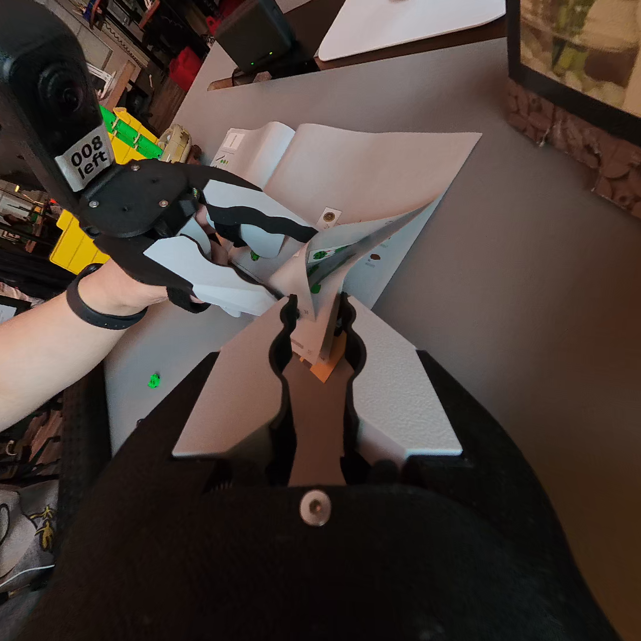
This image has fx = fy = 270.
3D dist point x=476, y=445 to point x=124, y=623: 7.2 centimetres
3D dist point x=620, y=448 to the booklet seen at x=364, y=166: 20.9 centimetres
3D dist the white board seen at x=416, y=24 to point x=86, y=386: 56.4 centimetres
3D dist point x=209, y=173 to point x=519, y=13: 18.7 centimetres
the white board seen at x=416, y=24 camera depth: 21.3 centimetres
